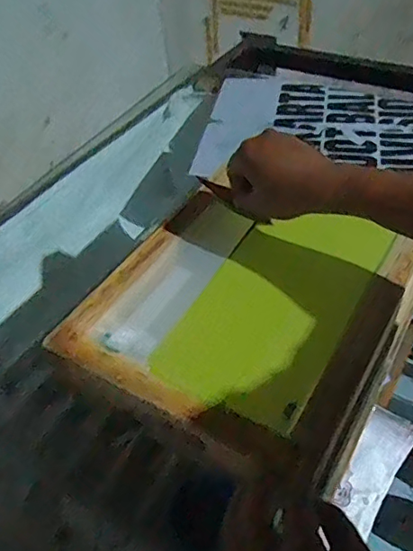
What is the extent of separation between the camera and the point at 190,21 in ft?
7.034

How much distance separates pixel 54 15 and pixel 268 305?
72.13 inches

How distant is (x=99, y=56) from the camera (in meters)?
2.042

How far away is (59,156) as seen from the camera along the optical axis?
6.461 feet

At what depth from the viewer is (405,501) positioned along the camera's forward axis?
52.28 inches

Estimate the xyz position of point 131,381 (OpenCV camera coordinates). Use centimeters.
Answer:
(-6.1, 8.6, 43.8)

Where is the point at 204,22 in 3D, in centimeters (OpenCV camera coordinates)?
(-0.7, -99.5, 214.4)

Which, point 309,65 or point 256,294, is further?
point 309,65

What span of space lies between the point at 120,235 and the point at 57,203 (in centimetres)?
14.2

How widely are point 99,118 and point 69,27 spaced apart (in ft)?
1.076

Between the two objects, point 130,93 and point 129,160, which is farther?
point 130,93

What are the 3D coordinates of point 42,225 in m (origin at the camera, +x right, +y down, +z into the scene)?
(-0.230, -0.070, 0.763)

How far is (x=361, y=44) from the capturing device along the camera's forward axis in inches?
76.33

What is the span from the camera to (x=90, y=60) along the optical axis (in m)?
2.022

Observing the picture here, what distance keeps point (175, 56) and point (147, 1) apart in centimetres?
22.0

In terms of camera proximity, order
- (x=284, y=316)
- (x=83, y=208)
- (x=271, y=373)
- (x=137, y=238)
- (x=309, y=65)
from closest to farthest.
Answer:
(x=271, y=373)
(x=284, y=316)
(x=83, y=208)
(x=137, y=238)
(x=309, y=65)

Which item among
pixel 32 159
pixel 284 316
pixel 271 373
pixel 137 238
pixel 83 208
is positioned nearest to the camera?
pixel 271 373

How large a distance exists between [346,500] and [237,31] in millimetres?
1808

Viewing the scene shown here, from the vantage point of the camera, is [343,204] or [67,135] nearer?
[343,204]

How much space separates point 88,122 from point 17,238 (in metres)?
1.383

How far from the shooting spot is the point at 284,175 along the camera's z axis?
1.542ft

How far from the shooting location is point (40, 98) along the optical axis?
1.888 metres

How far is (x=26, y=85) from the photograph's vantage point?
6.098 feet
